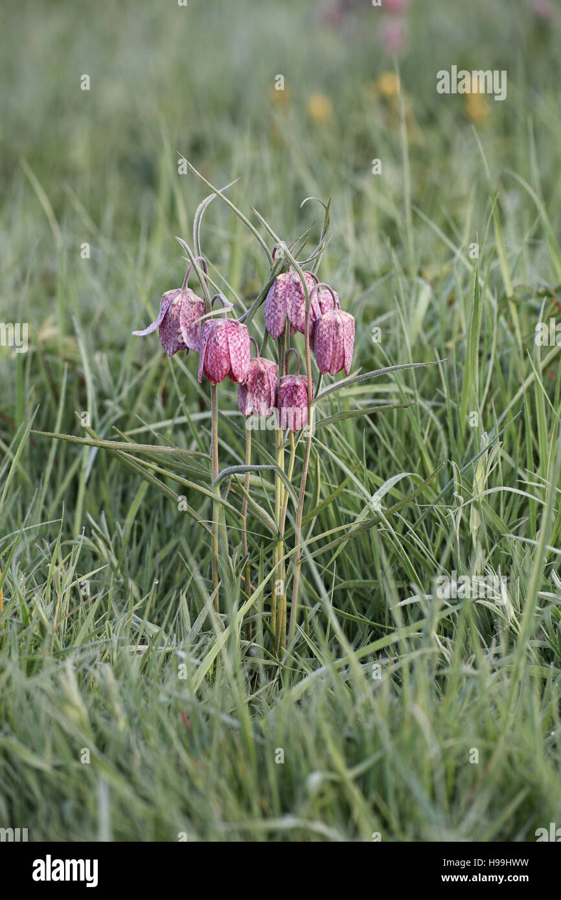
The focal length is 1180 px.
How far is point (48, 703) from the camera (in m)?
0.62
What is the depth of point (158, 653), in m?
0.69
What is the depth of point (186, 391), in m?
0.91
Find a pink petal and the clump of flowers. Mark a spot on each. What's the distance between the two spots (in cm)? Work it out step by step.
Pink petal: at (300, 300), depth ≈ 65.0 cm
Clump of flowers: at (274, 410), depth ≈ 67.1 cm
Gap across the image ≈ 6.1 cm
Depth gap = 67.1 - 65.0 = 2.1 cm
Distance = √(gap across the image² + depth gap²) = √(6.1² + 2.1²) = 6.5 cm
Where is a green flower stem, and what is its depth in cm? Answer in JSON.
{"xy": [304, 467], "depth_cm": 67.9}
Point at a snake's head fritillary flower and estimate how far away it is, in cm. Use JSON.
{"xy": [177, 321], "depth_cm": 65.9}
